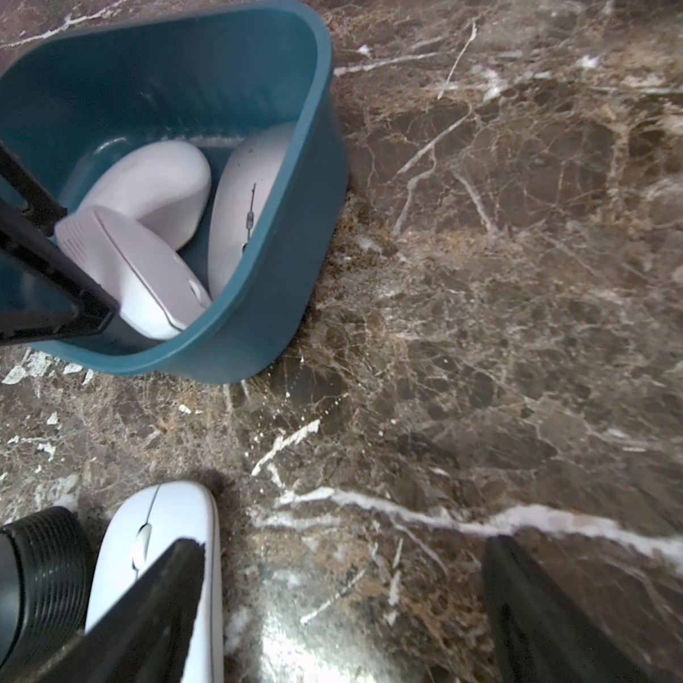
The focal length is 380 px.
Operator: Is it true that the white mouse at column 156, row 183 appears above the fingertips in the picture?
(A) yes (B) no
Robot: A
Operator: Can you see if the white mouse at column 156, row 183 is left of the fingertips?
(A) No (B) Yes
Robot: B
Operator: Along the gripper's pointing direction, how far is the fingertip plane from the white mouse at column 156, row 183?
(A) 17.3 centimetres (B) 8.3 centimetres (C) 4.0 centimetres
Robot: A
